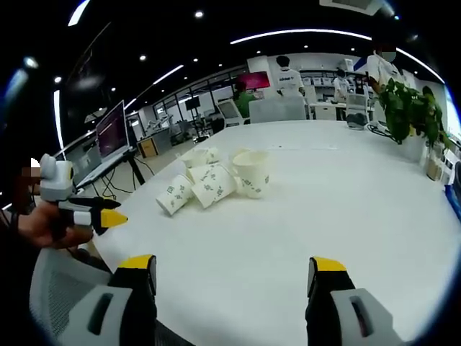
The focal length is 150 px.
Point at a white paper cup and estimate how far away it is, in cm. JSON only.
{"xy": [176, 194], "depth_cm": 32.5}
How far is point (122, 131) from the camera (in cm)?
53.4
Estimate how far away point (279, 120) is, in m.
1.035
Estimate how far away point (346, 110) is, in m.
1.878
